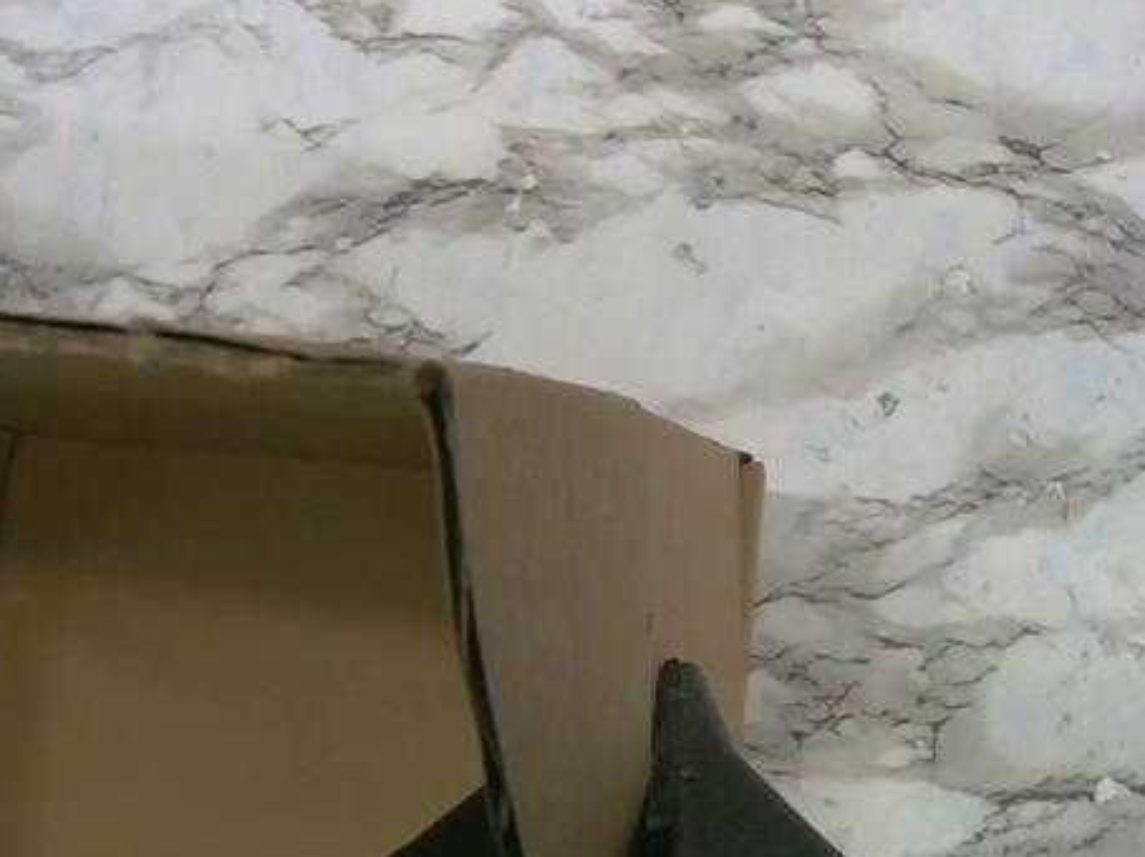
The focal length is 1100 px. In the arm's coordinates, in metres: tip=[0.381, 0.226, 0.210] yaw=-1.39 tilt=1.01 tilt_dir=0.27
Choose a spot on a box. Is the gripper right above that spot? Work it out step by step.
Box: at (263, 591)
Going straight down, the gripper lands at: (760, 689)
Offset right in the picture ≈ -0.156 m
Offset up in the picture ≈ 0.032 m
Picture right, in the arm's axes = (cos(yaw), sin(yaw)) = (cos(-1.39), sin(-1.39)) = (0.180, -0.984)
Picture up, in the arm's axes = (-sin(yaw), cos(yaw)) = (0.984, 0.180)
Move = offset right × picture right + offset up × picture up = -0.156 × (0.180, -0.984) + 0.032 × (0.984, 0.180) = (0.003, 0.159) m
Goal = tip + move = (0.381, 0.226) + (0.003, 0.159) = (0.384, 0.385) m
Distance to move = √(0.003² + 0.159²) = 0.159 m
Lined up (within 0.02 m)? 0.159 ≥ 0.02, so no
